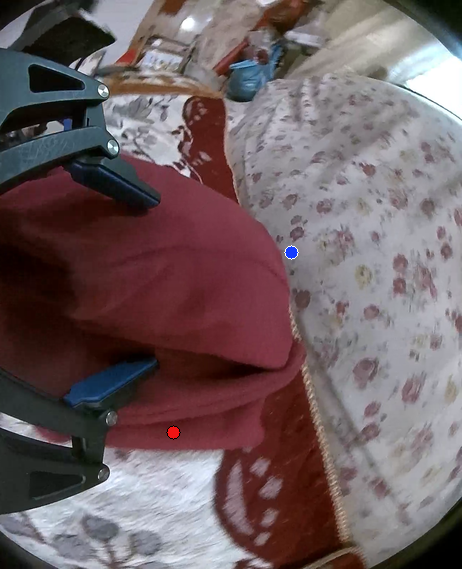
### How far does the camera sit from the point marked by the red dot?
10.1 centimetres

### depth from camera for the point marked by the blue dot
28.2 centimetres

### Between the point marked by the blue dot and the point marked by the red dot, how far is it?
25.3 centimetres

